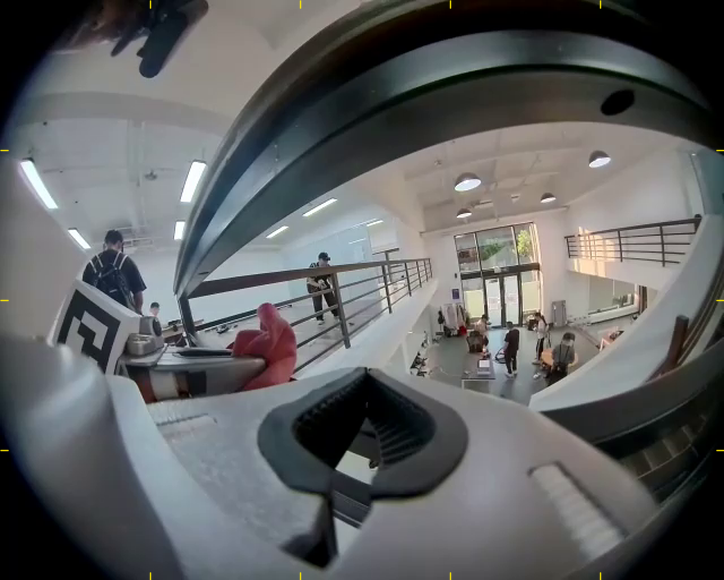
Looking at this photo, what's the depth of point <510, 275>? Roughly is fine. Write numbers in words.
five hundred fifty centimetres
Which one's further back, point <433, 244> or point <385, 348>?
point <433, 244>
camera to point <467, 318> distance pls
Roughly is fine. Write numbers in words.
six hundred twenty-seven centimetres
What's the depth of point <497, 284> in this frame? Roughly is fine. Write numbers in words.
five hundred seventy-nine centimetres
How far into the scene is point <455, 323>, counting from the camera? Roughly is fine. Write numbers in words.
six hundred twenty-three centimetres
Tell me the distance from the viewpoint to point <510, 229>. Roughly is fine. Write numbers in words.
five hundred twenty-seven centimetres
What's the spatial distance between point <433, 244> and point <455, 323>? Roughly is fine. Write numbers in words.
three hundred thirty-two centimetres
